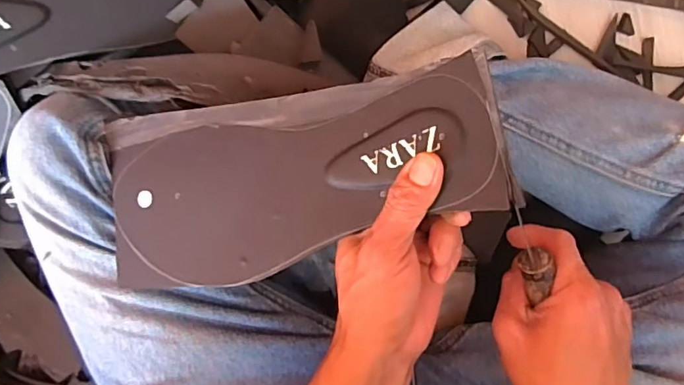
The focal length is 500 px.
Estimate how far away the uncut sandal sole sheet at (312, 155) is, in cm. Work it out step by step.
Opposite edges: (115, 217), (505, 139)
True span ≈ 23.8 cm
Span in the image = √((505 - 115)² + (217 - 139)²) = 398 px
Depth = focal length × true span / span in the image = 500 × 23.8 / 398 = 29.9 cm
